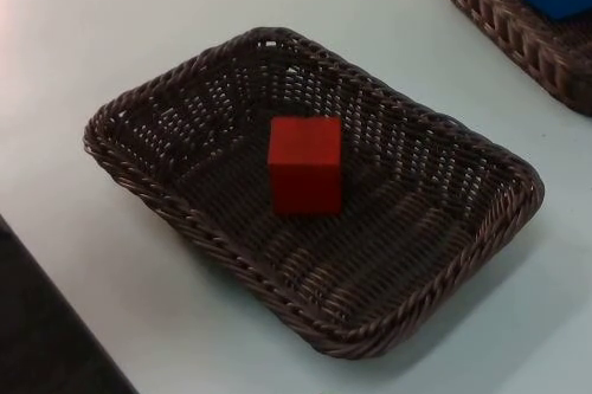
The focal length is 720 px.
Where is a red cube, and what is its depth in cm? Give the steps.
Pixel: (306, 144)
Endpoints: (303, 118), (305, 213)
Size in the image = sqrt((305 - 303)^2 + (213 - 118)^2) = 95 px
True size: about 6.7 cm
Depth = focal length * true size / size in the image = 720 * 6.7 / 95 = 50.8 cm
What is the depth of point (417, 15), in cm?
71.3
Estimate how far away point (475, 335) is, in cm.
45.9
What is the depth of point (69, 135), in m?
0.59
